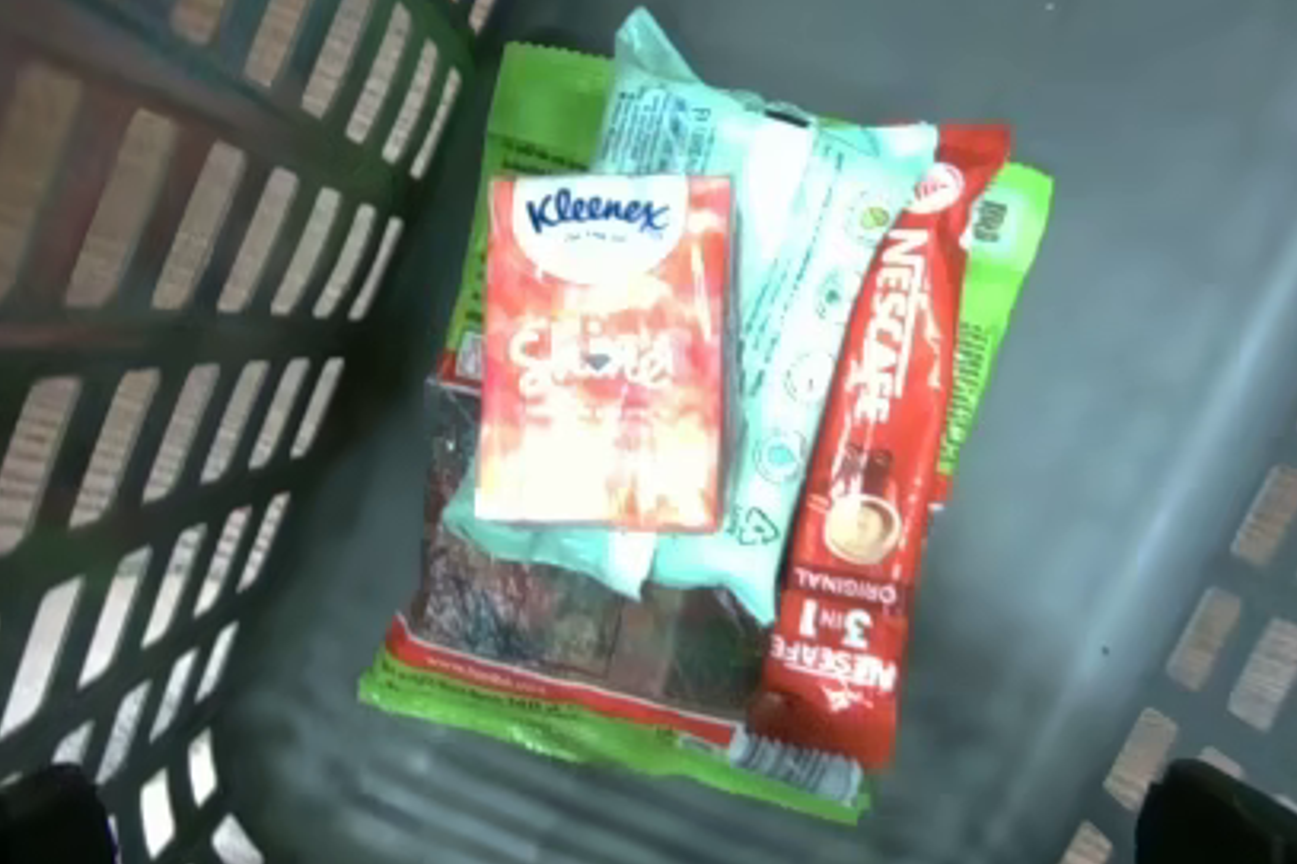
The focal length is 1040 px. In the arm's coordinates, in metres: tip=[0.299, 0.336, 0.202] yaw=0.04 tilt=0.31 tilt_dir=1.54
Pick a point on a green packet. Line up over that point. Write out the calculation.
Green packet: at (597, 677)
Where the gripper would land: (611, 529)
Error right in the image ≈ -0.003 m
Error up in the image ≈ -0.046 m
Image right, in the arm's axes = (cos(yaw), sin(yaw)) = (cos(0.04), sin(0.04)) = (0.999, 0.040)
Image up, in the arm's axes = (-sin(yaw), cos(yaw)) = (-0.040, 0.999)
Move = error right × image right + error up × image up = -0.003 × (0.999, 0.040) + (-0.046) × (-0.040, 0.999) = (-0.001, -0.046) m
Target = tip + move = (0.299, 0.336) + (-0.001, -0.046) = (0.298, 0.290) m
Length of the move = √((-0.001)² + (-0.046)²) = 0.046 m
Lined up to begin with (within 0.02 m)? 0.046 ≥ 0.02, so no
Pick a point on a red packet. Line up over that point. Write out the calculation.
Red packet: at (603, 390)
Where the gripper would land: (611, 529)
Error right in the image ≈ -0.002 m
Error up in the image ≈ 0.029 m
Image right, in the arm's axes = (cos(yaw), sin(yaw)) = (cos(0.04), sin(0.04)) = (0.999, 0.040)
Image up, in the arm's axes = (-sin(yaw), cos(yaw)) = (-0.040, 0.999)
Move = error right × image right + error up × image up = -0.002 × (0.999, 0.040) + 0.029 × (-0.040, 0.999) = (-0.003, 0.029) m
Target = tip + move = (0.299, 0.336) + (-0.003, 0.029) = (0.296, 0.365) m
Length of the move = √((-0.003)² + 0.029²) = 0.029 m
Lined up to begin with (within 0.02 m)? 0.029 ≥ 0.02, so no
